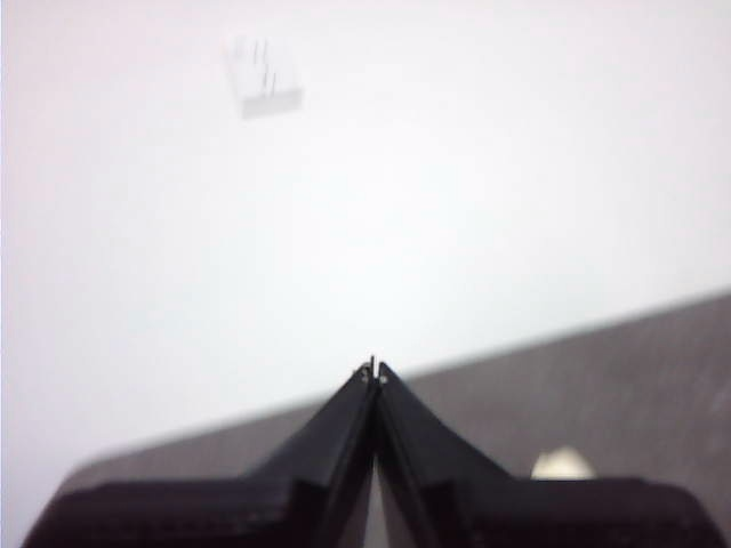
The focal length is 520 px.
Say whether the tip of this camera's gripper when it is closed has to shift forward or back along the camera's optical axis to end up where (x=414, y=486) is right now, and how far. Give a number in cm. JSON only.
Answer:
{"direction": "back", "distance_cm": 5.3}

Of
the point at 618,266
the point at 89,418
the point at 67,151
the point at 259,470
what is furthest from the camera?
the point at 618,266

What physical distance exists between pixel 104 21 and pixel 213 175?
23.2cm

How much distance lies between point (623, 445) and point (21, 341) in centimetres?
80.4

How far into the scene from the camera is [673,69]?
820mm

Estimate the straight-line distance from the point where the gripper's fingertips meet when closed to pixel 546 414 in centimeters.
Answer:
61.6

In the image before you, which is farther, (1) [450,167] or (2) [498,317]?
(2) [498,317]

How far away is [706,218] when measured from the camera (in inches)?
34.99

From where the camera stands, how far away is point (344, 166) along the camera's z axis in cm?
76.4

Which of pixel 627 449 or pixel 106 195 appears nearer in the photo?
pixel 627 449

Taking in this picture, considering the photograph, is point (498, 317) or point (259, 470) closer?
point (259, 470)

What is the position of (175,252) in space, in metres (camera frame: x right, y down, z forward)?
(-0.286, -0.032, 0.749)

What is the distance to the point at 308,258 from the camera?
0.78m

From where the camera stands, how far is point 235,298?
2.546ft

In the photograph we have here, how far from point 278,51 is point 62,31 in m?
0.27

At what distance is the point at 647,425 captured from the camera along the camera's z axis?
62.6 cm

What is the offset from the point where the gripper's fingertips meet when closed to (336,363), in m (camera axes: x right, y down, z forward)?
(-0.061, 0.115, 0.696)

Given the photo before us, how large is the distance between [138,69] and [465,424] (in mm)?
643

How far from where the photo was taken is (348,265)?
2.607ft

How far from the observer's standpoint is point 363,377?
121mm

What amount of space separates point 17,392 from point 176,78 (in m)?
0.50

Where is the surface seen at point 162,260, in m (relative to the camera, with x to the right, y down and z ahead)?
(-0.304, -0.020, 0.748)

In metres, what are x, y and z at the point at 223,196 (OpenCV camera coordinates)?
(-0.216, -0.112, 0.744)

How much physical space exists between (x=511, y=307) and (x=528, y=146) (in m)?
0.26

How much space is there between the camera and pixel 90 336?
752mm

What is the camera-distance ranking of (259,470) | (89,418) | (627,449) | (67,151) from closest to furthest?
(259,470) → (627,449) → (67,151) → (89,418)

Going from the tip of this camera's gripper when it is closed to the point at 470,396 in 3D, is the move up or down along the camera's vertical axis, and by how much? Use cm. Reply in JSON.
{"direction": "down", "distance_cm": 15.2}
